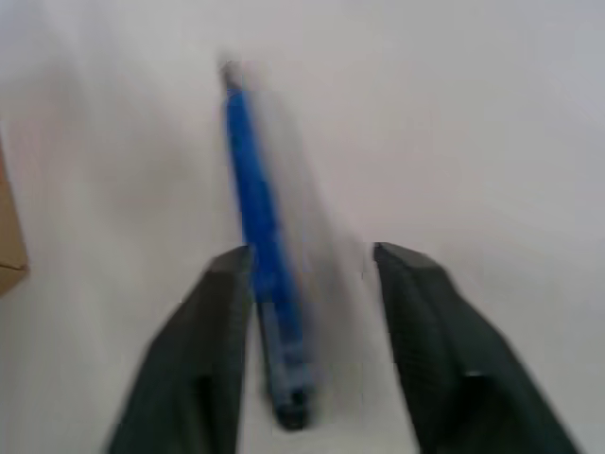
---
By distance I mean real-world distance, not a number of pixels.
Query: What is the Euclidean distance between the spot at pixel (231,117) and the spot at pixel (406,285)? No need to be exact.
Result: 3 inches
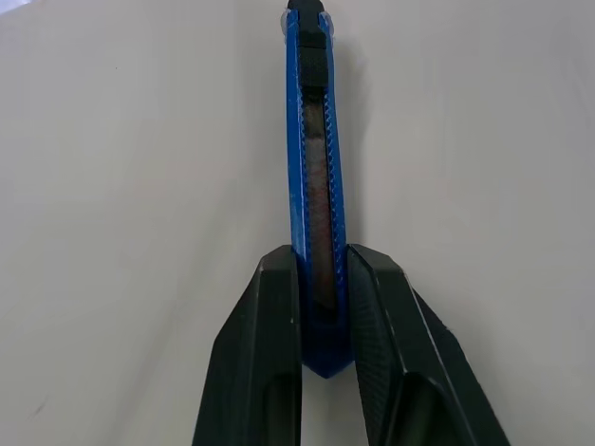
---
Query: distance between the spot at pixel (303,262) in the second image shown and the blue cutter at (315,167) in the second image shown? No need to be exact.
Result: 1 inch
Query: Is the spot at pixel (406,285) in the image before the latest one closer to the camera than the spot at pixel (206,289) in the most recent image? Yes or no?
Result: yes
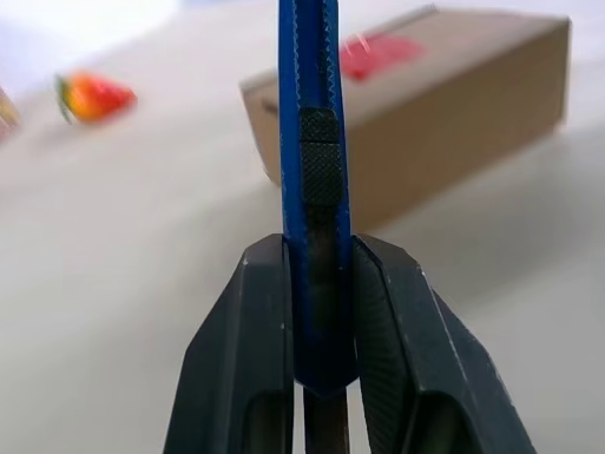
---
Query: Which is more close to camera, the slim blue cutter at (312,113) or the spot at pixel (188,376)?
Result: the spot at pixel (188,376)
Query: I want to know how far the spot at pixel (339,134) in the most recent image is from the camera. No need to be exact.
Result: 4 inches
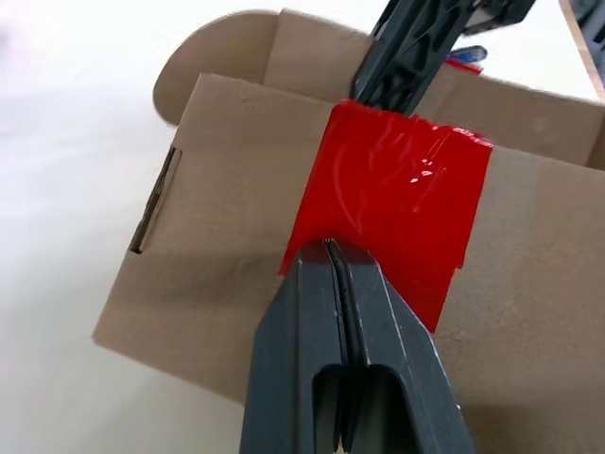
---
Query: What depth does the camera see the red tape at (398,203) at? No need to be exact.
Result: 4 inches
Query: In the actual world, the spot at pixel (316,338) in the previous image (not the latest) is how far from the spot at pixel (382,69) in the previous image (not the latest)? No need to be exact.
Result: 6 inches
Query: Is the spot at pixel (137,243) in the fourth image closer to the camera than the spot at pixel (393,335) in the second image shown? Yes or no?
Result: no
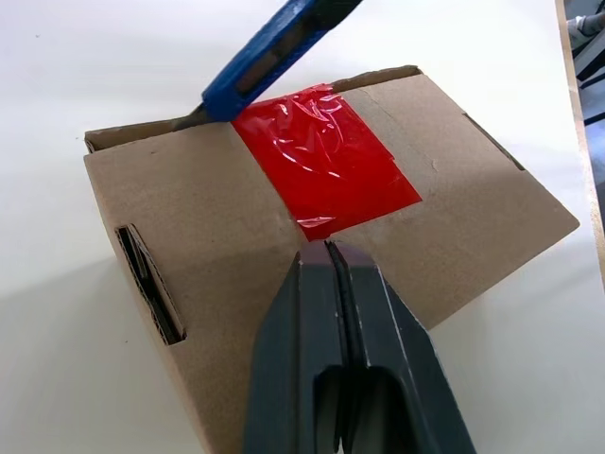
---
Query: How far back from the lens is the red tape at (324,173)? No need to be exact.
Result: 5 inches
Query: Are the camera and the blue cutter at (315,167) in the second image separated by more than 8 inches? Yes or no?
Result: no
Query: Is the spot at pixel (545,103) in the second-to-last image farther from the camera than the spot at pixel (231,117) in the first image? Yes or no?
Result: yes
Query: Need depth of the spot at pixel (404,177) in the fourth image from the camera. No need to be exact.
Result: 4 inches
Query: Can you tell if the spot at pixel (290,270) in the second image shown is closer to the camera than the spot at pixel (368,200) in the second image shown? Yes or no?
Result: yes
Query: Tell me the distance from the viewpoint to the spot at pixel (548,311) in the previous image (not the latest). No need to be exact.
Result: 4 inches
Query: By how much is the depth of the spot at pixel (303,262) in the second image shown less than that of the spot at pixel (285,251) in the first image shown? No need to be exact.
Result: 1 inch
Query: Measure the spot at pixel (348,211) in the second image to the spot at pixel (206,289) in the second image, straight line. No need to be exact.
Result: 2 inches
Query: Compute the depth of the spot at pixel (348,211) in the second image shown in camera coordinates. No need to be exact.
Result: 4 inches
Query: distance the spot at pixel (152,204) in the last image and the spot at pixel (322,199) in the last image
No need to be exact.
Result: 2 inches
